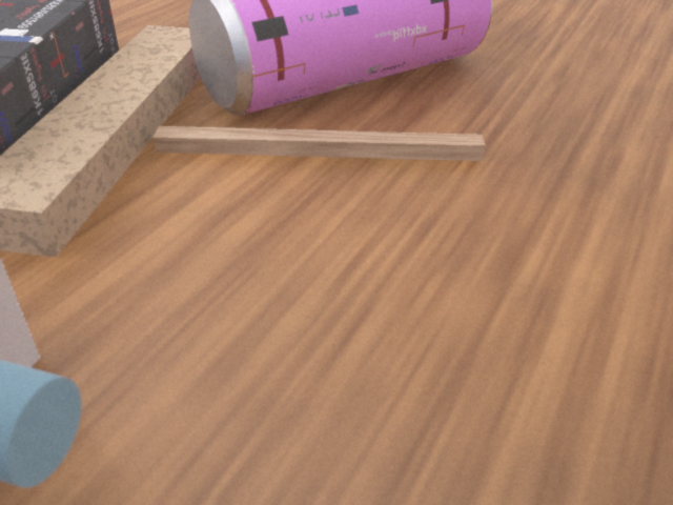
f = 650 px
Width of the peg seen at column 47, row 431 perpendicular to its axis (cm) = 2
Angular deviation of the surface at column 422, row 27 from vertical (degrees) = 5
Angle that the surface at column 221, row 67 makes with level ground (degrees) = 90
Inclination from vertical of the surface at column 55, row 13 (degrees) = 90
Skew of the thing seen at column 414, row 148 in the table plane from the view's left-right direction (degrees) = 2
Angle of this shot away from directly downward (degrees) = 51
